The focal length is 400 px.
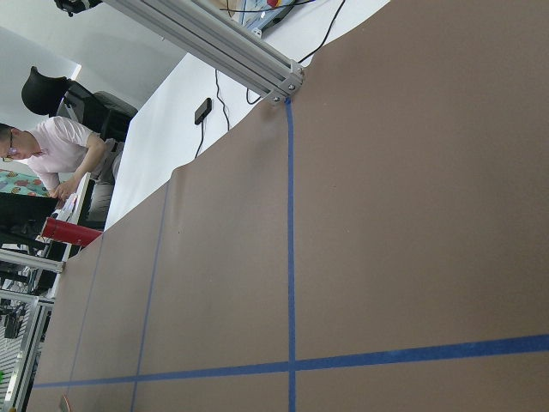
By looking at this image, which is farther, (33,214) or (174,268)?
(33,214)

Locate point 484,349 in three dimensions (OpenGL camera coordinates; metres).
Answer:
(0.148, -0.103, -0.279)

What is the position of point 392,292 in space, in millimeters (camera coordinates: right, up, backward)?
(104, -78, -351)

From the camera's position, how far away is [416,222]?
0.35 metres

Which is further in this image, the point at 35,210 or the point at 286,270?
the point at 35,210

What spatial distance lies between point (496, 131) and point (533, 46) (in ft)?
0.24

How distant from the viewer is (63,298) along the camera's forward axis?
4.175 ft

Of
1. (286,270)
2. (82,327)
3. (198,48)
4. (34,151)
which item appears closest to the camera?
(286,270)

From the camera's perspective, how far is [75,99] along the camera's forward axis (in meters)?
2.51

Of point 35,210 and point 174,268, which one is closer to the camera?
point 174,268

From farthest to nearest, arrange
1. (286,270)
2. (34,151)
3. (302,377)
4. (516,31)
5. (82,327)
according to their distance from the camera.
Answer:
(34,151) > (82,327) > (286,270) > (302,377) > (516,31)

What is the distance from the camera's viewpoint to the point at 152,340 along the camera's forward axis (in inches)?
27.03

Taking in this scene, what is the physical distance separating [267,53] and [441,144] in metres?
0.28

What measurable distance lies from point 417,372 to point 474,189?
0.504 feet

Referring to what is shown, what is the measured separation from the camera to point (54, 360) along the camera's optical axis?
1125 mm

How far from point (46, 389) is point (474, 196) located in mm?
1238

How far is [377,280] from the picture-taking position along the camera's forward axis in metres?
0.37

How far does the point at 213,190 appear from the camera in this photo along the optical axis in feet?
2.24

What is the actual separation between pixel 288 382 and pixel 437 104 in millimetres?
315

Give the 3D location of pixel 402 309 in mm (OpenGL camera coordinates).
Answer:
(109, -89, -338)

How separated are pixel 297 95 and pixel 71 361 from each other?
35.18 inches

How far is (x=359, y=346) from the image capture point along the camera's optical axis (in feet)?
1.18

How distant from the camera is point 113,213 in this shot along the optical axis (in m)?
1.50
